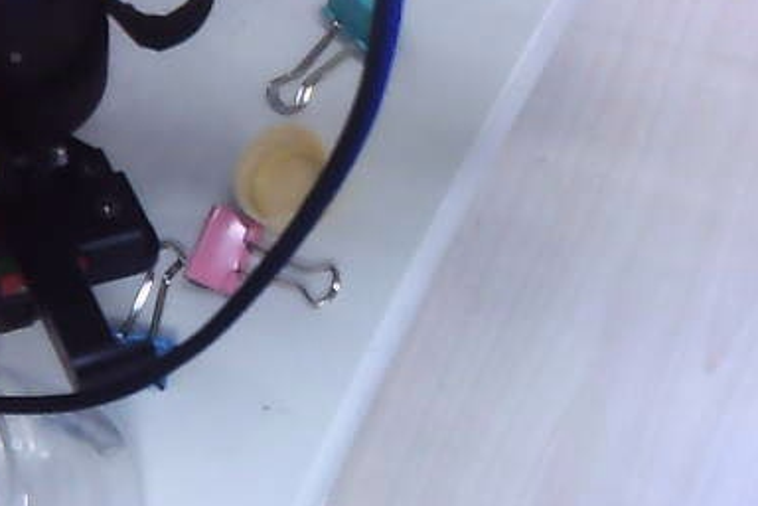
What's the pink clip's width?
18 millimeters
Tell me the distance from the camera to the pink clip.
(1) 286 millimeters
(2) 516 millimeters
(1) 286 millimeters
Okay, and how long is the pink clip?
25 millimeters
